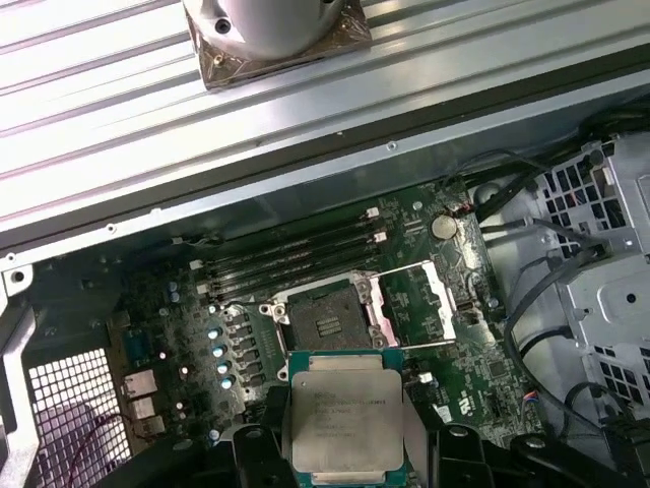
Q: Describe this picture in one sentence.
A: A black gripper holds a processor chip over a green motherboard inside an open metal computer case, which sits beside a grooved metal surface.
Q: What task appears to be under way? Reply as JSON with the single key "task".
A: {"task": "moving a CPU to or from its socket on a motherboard"}
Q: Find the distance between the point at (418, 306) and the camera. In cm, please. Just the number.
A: 33.0
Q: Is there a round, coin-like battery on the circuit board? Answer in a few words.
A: Yes, there is one.
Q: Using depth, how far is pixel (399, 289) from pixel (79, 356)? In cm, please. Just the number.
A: 23.8
